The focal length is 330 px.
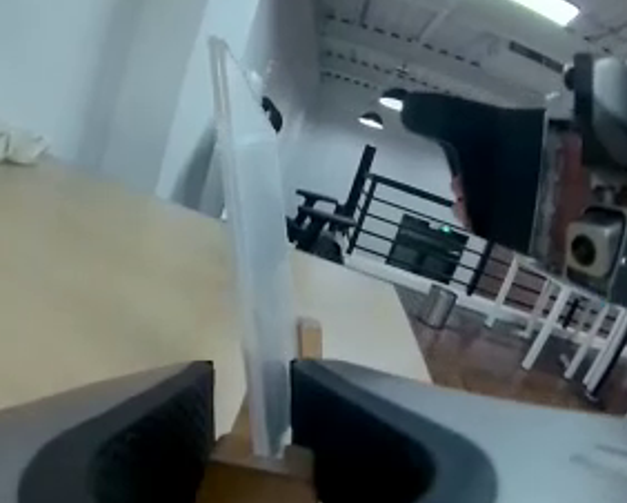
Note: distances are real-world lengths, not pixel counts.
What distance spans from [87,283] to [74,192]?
35.4 cm

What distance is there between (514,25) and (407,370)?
3.50 metres

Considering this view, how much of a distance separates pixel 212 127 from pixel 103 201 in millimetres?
907

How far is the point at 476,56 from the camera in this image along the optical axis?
12.612 feet

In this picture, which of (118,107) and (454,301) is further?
(454,301)

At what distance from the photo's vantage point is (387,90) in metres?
4.26

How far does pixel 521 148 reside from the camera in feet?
0.63

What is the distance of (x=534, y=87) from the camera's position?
342.7 centimetres

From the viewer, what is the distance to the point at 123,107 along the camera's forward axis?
97.2 cm

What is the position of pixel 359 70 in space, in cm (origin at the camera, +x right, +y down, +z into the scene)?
(69.4, -240.7, 417.7)

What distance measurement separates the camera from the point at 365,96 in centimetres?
431.2

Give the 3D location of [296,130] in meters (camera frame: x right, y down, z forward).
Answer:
(-0.194, -1.658, 4.437)

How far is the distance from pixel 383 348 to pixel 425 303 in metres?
2.43

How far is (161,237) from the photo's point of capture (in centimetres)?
55.1

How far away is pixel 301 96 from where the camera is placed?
423.9 cm

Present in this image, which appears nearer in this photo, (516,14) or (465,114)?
(465,114)

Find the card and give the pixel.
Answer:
(247, 208)
